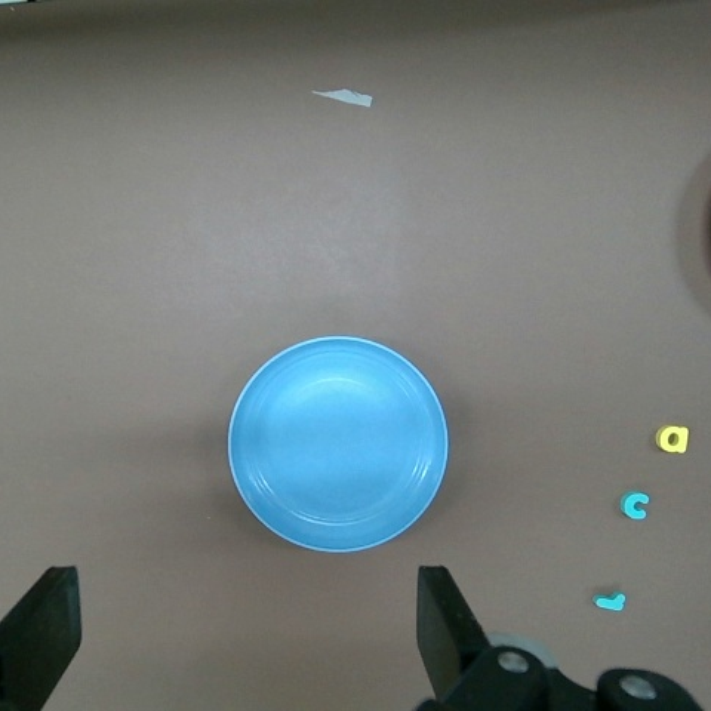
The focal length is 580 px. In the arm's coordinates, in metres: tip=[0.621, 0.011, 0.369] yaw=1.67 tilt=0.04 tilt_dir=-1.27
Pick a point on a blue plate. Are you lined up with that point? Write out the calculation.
Blue plate: at (338, 443)
Spot straight below the gripper: (292, 390)
Error right in the picture ≈ 0.042 m
Error up in the picture ≈ -0.050 m
Picture right, in the arm's axes = (cos(yaw), sin(yaw)) = (cos(1.67), sin(1.67)) = (-0.099, 0.995)
Picture up, in the arm's axes = (-sin(yaw), cos(yaw)) = (-0.995, -0.099)
Move = error right × picture right + error up × picture up = 0.042 × (-0.099, 0.995) + (-0.050) × (-0.995, -0.099) = (0.046, 0.047) m
Target = tip + move = (0.621, 0.011) + (0.046, 0.047) = (0.667, 0.058) m
Length of the move = √(0.046² + 0.047²) = 0.066 m
Lined up (within 0.02 m)? 0.066 ≥ 0.02, so no
